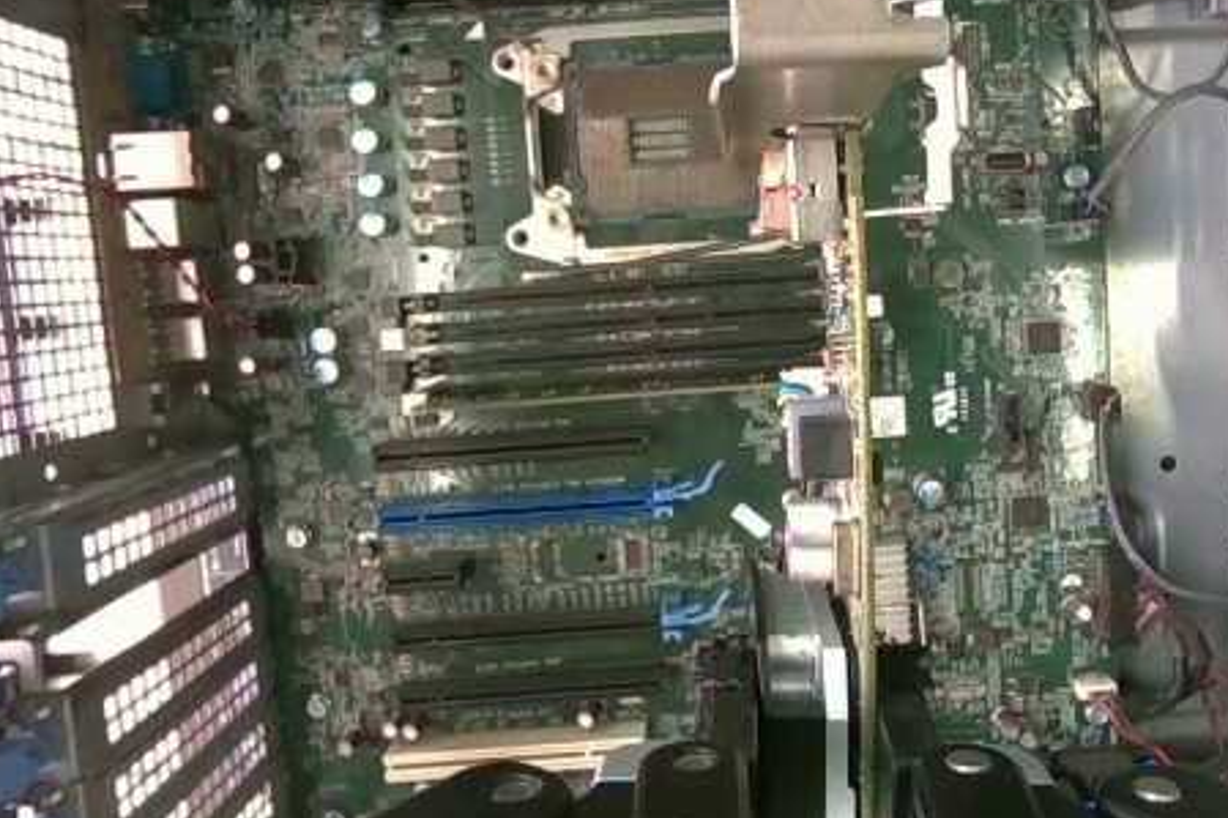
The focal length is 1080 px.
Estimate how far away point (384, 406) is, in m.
0.352
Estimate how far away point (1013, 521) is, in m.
0.361
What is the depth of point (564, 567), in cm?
35.8
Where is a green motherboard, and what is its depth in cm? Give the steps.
Location: (605, 403)
Endpoints: (239, 358), (1100, 283)
Span in pixels = √((1100 - 239)² + (358 - 283)²) = 864 px
Actual span ≈ 28.1 cm
Distance = focal length × actual span / span in pixels = 1080 × 28.1 / 864 = 35.1 cm
